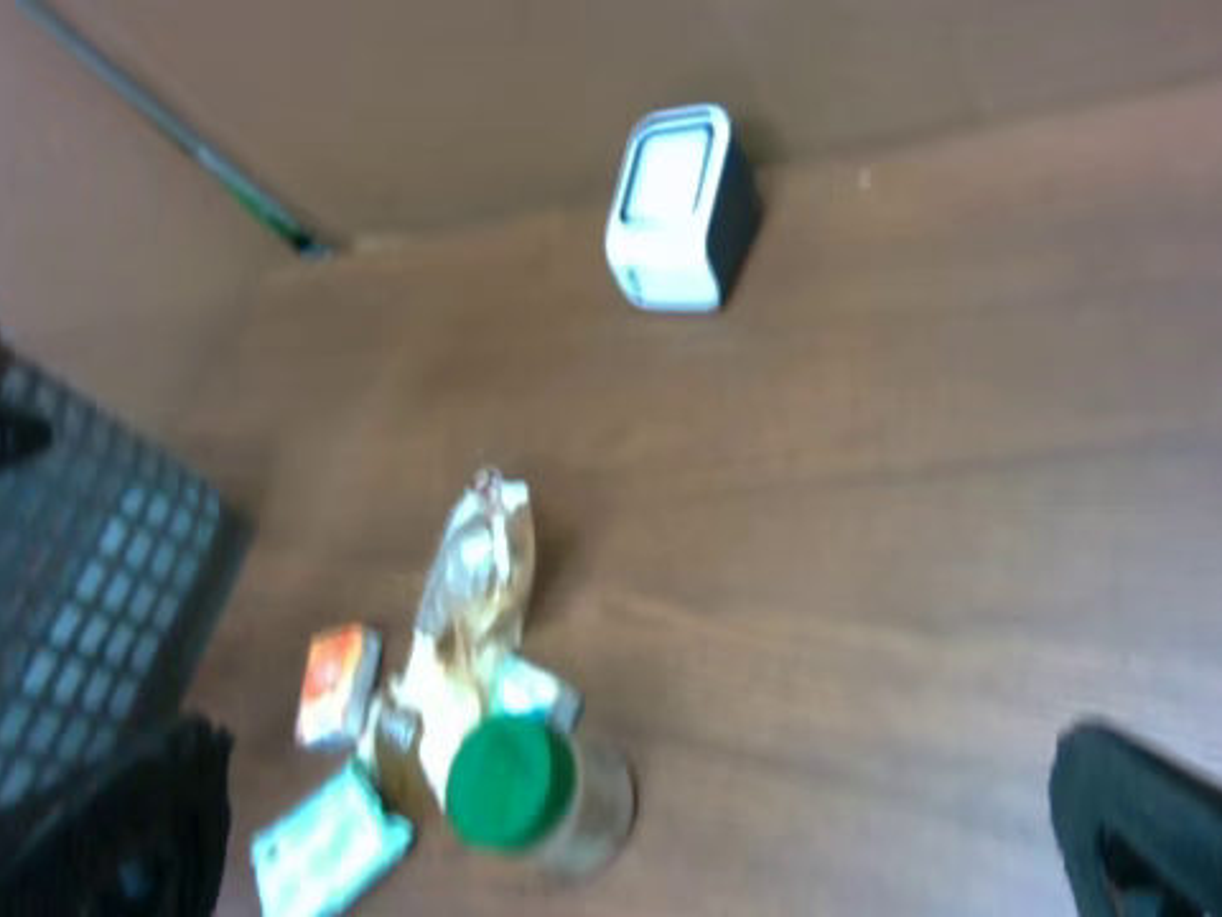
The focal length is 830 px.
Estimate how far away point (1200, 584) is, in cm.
37.3
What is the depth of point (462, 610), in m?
0.513
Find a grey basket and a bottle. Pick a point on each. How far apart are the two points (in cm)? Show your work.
Grey basket: pixel (36, 602), depth ≈ 60.0 cm
Bottle: pixel (540, 785), depth ≈ 39.1 cm
Difference across the image ≈ 40.3 cm
Depth difference = 60.0 − 39.1 = 20.9 cm
Distance = √(difference across the image² + depth difference²) = √(40.3² + 20.9²) = 45.4 cm
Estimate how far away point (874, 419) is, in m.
0.504
